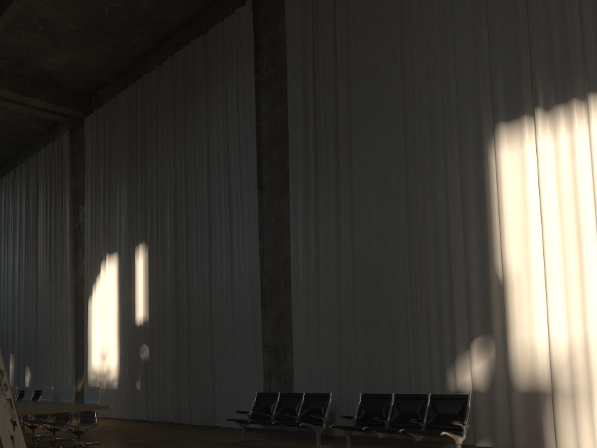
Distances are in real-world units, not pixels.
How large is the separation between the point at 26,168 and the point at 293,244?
14110 mm

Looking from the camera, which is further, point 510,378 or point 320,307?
point 320,307

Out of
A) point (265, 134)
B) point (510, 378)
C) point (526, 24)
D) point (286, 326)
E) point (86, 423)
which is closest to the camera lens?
point (510, 378)

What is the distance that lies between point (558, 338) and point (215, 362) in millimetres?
7257

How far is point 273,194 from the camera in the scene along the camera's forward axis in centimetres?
1216

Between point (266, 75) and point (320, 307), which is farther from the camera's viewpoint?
point (266, 75)

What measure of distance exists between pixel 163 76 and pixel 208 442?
9208 mm

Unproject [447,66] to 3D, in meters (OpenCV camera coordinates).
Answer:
(2.17, -2.27, 9.42)

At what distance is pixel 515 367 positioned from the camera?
7791mm

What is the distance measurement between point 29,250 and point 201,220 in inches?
396

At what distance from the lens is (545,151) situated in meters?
8.06

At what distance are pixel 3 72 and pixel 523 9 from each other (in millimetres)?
13827

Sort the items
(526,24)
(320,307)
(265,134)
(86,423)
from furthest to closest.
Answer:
(265,134) → (320,307) → (86,423) → (526,24)

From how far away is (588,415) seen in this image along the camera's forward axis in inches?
279

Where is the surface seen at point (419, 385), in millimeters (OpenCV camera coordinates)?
(1801, 2393, 8917)

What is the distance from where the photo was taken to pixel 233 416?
39.0 feet

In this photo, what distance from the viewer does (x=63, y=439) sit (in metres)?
9.83

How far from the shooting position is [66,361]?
1783 centimetres

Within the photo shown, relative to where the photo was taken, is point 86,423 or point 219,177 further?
point 219,177

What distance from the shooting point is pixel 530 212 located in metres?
8.07

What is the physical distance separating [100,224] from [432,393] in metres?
11.6

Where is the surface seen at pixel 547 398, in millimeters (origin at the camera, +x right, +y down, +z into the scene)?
(3133, 2176, 7500)

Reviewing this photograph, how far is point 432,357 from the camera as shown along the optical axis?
8.75 metres
